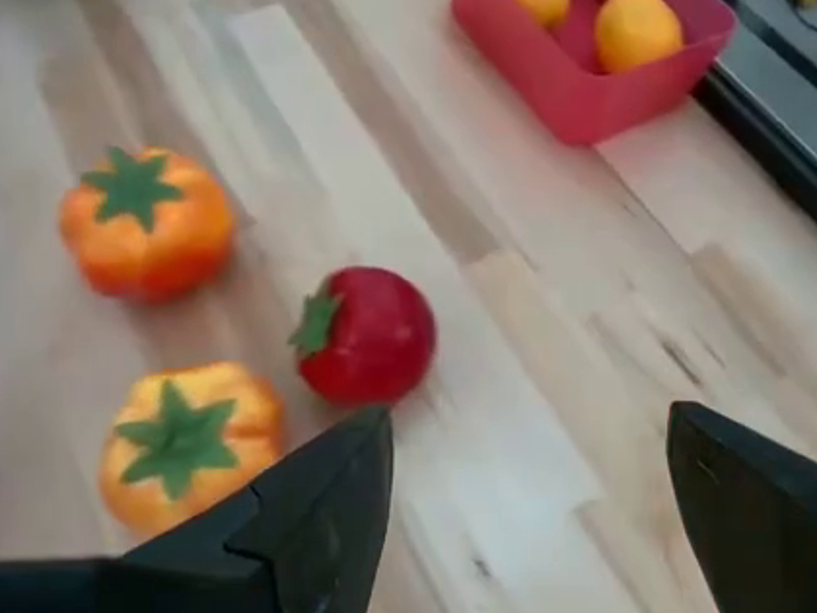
With respect to the red fruit at x=362, y=339, what is the relative position of the orange fruit at x=640, y=37 along the camera's left/right, up/down and forward/back axes?
right by 15.8 centimetres, up by 19.6 centimetres, forward by 13.1 centimetres

Getting the red bin at x=588, y=104 to the red fruit at x=362, y=339 means moving it which way on screen, right or left?
left

Which vertical direction in the image takes the gripper away from the red bin at x=588, y=104, down or up?
down

Would the fingertips go beyond being level with the red bin at x=588, y=104 if the gripper moved 17 centimetres the way it points? Reply YES or NO.
NO

